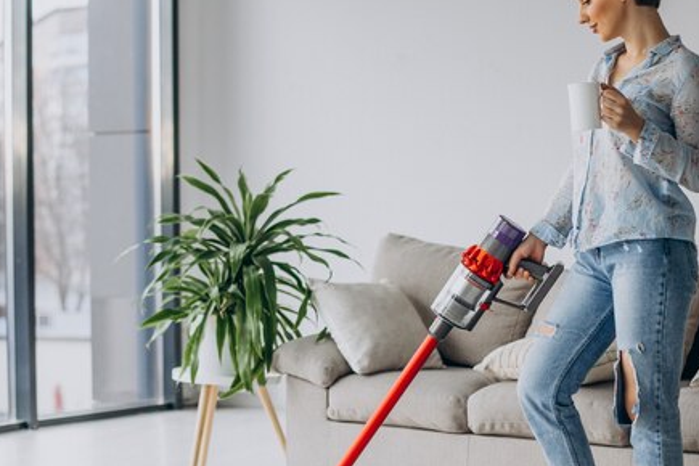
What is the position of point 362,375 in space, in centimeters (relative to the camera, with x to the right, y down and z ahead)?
(4, 41, 347)

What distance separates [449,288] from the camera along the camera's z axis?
8.28 ft

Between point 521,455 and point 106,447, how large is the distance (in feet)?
6.80

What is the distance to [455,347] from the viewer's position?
3804 mm

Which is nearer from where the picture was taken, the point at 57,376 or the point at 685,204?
the point at 685,204

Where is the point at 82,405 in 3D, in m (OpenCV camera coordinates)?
(-1.23, 0.80, 5.51)

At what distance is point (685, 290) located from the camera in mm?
2417

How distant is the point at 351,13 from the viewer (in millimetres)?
5762

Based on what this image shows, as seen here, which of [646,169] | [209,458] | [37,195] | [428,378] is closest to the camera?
[646,169]

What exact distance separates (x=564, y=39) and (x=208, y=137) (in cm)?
185

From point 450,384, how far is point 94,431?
228 centimetres

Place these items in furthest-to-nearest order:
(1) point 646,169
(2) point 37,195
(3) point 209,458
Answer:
1. (2) point 37,195
2. (3) point 209,458
3. (1) point 646,169

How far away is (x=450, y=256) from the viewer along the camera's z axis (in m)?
3.93

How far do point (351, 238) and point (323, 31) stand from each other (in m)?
1.02

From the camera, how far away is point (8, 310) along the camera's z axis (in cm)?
514

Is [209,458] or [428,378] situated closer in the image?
[428,378]

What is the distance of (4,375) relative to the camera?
5.13 metres

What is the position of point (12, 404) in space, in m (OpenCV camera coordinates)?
(-1.46, 0.74, 5.15)

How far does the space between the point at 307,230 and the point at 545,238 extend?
10.4 ft

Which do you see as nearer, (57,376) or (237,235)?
(237,235)

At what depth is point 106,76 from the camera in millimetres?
5699

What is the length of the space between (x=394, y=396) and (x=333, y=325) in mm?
955

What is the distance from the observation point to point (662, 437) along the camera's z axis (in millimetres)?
2428
